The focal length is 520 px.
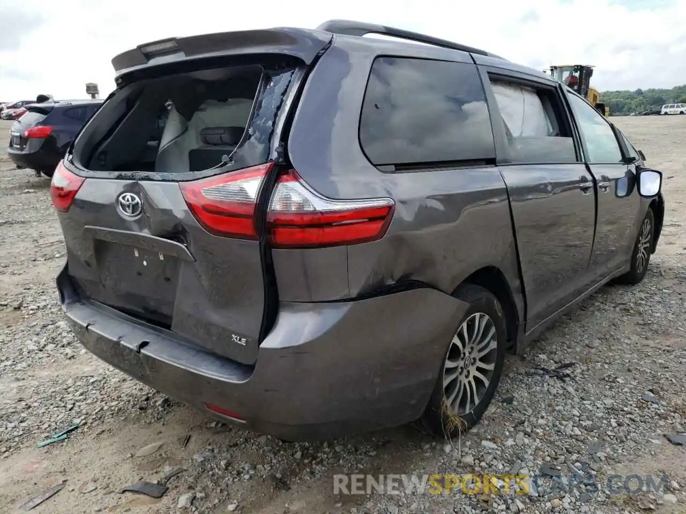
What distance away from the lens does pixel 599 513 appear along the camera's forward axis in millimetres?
2098

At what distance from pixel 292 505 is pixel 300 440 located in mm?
412

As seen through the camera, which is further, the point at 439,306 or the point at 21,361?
the point at 21,361

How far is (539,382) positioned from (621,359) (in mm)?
678

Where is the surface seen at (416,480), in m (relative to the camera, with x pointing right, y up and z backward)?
(0.32, -0.98, -2.29)

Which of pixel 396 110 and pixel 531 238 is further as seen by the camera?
pixel 531 238

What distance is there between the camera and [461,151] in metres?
2.38

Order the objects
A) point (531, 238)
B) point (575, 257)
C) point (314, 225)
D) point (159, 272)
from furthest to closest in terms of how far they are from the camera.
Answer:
point (575, 257) → point (531, 238) → point (159, 272) → point (314, 225)

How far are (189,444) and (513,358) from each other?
6.82 ft

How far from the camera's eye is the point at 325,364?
1.78 m

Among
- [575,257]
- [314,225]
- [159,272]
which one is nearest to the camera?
[314,225]

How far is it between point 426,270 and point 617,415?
5.09ft

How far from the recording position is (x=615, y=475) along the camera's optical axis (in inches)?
91.0

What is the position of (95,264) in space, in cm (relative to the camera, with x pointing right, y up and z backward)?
(-112, -4, -237)

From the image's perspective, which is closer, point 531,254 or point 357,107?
point 357,107

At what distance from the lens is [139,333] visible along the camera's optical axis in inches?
86.5

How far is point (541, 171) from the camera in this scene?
2.87 m

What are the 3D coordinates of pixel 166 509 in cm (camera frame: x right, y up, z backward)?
(-71, -102, -212)

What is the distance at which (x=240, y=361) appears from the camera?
1897 millimetres

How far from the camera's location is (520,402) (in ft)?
9.50

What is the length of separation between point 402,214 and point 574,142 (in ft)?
6.65

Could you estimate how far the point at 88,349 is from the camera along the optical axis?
2.42m

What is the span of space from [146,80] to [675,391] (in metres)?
3.32
